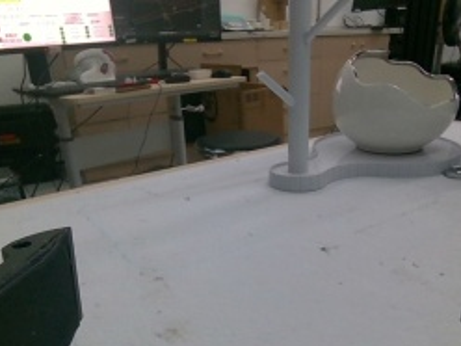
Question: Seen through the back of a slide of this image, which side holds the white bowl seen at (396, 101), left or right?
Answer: left

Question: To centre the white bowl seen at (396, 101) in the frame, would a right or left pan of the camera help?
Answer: right

